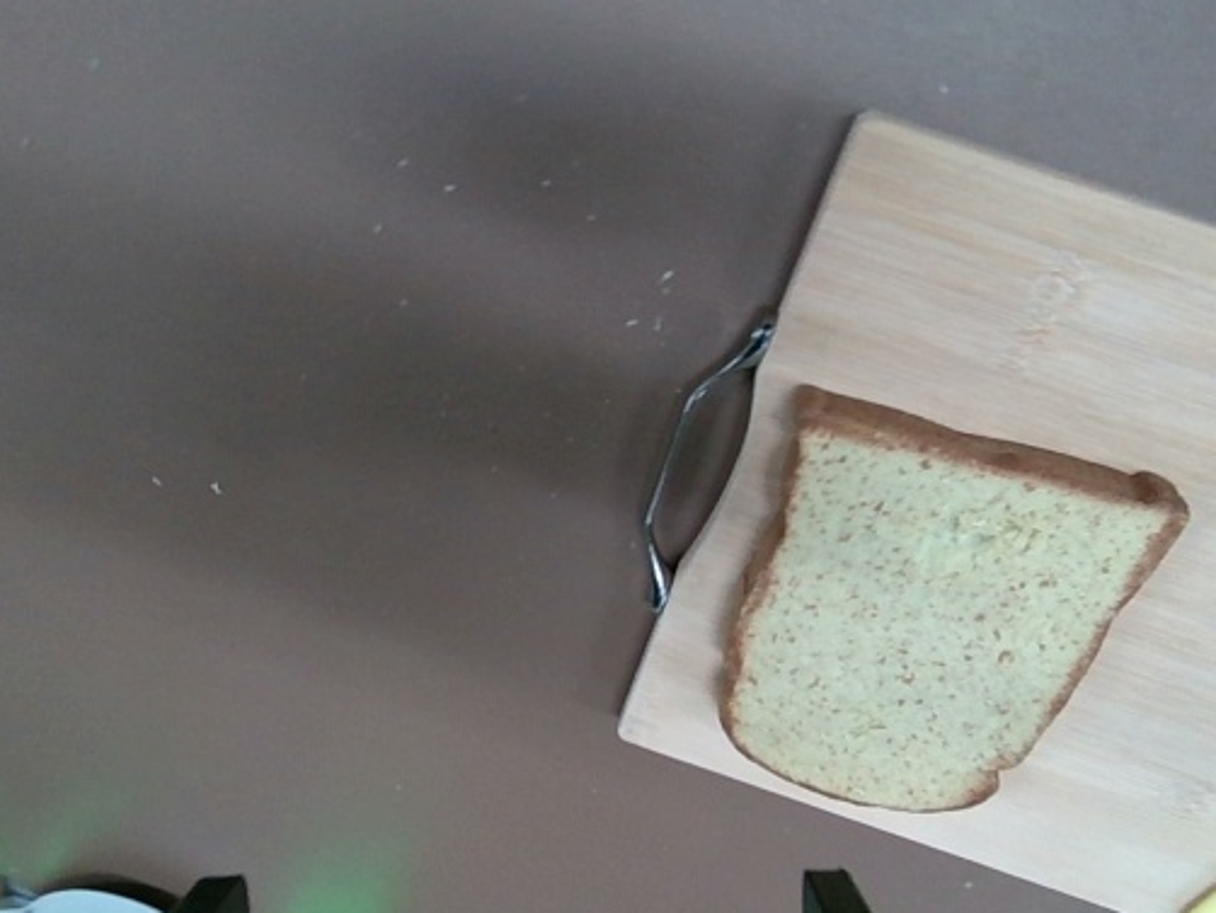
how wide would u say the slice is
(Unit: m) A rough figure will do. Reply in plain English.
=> The breadth of the slice is about 0.11 metres.
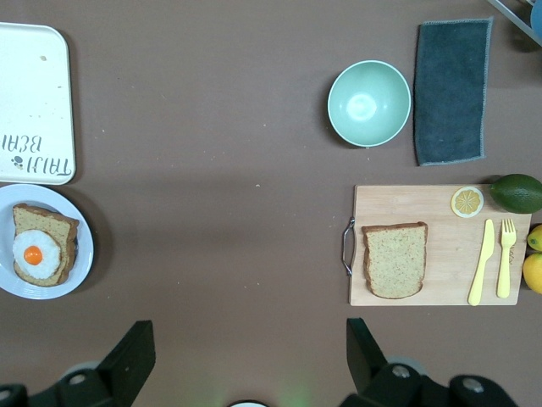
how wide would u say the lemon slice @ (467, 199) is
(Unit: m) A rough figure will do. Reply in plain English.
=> The breadth of the lemon slice @ (467, 199) is about 0.06 metres.
